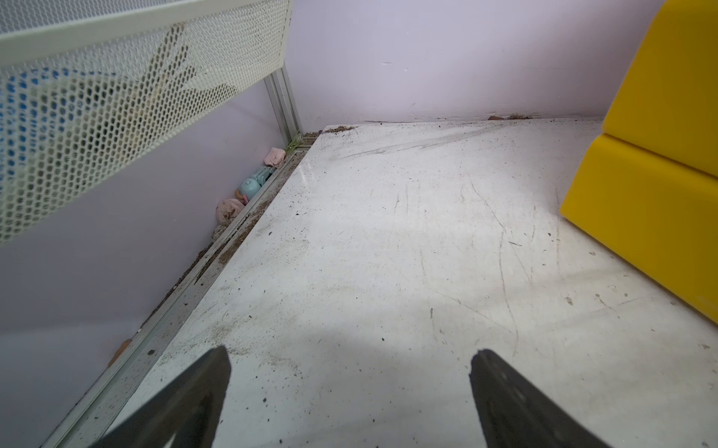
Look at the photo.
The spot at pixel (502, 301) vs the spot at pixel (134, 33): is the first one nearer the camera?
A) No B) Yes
A
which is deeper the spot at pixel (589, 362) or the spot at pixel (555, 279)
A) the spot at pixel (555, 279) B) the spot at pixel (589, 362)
A
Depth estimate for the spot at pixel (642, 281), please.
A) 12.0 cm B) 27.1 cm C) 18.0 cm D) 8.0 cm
C
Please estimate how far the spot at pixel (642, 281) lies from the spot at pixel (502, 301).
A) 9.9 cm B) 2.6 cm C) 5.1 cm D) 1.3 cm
A
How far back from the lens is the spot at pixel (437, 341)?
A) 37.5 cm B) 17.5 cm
B
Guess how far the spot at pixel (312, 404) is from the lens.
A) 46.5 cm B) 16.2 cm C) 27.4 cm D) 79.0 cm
B
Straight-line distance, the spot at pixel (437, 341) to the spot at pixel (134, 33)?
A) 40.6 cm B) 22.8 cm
B
